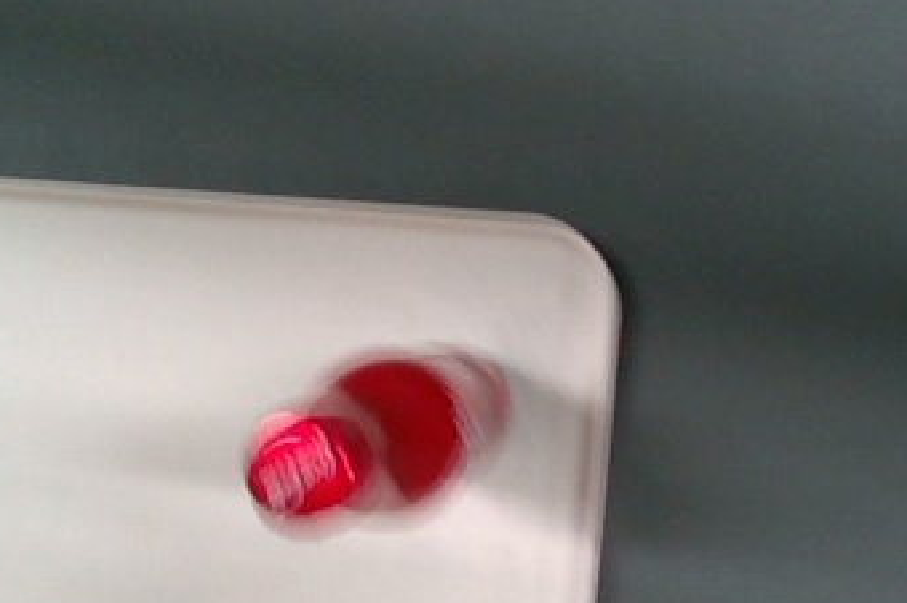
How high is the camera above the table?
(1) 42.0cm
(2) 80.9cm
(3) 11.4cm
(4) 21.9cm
1
